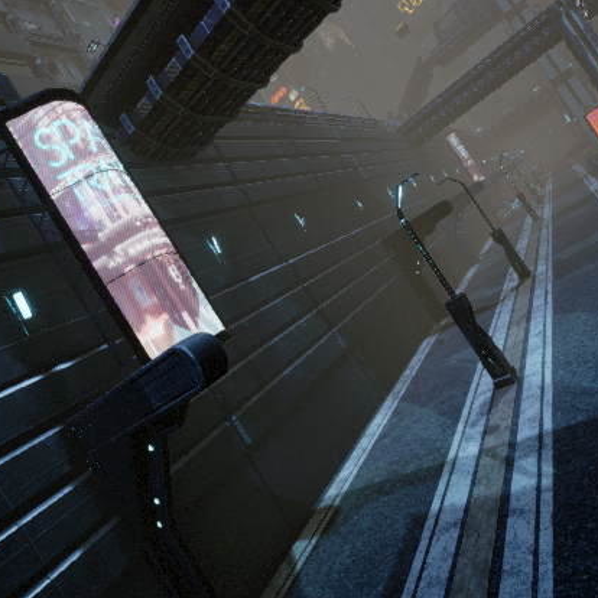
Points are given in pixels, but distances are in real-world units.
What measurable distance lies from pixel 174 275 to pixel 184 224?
1948 mm

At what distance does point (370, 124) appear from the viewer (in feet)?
111

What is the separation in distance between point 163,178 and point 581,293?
13245mm

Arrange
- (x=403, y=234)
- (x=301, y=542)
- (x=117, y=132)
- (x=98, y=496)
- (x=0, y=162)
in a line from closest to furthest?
1. (x=98, y=496)
2. (x=0, y=162)
3. (x=301, y=542)
4. (x=117, y=132)
5. (x=403, y=234)

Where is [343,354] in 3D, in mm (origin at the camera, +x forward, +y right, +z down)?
(16058, 1490, 1884)

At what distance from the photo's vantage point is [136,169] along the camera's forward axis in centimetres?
1248

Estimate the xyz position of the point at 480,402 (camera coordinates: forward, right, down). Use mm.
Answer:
(11774, 4498, 2550)

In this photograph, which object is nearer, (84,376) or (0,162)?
(84,376)

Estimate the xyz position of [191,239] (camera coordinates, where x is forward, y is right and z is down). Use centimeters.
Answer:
(1307, -310, -174)

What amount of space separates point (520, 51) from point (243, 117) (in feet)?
78.5

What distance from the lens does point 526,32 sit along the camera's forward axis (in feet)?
104

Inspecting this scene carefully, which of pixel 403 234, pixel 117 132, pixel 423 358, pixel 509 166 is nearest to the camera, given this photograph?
pixel 117 132

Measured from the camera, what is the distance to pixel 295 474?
38.7 ft

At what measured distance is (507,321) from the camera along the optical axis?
16.7 m

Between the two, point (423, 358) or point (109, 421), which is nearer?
point (109, 421)

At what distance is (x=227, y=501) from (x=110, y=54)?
10810 mm

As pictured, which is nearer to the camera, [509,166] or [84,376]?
[84,376]

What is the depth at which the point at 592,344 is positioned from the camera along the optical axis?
36.4ft

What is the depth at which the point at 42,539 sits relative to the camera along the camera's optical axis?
276 inches

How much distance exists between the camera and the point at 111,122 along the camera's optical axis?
40.1 feet

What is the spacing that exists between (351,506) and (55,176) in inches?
397

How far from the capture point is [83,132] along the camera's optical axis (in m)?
11.6

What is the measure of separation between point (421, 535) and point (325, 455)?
16.3 ft
